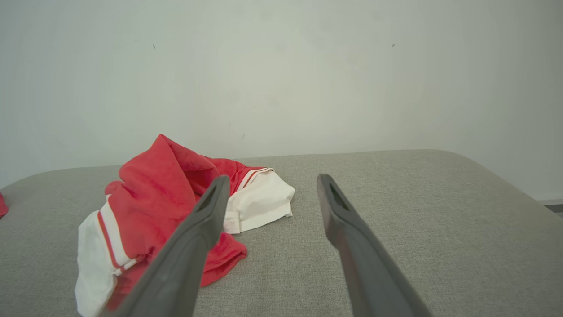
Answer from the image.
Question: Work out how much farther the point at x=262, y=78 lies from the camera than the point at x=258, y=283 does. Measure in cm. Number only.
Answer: 35.9

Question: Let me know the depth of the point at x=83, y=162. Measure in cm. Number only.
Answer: 67.7

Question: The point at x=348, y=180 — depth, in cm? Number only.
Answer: 35.7

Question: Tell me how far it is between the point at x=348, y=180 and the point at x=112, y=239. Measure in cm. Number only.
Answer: 31.3

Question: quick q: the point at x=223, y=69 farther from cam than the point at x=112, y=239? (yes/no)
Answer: yes

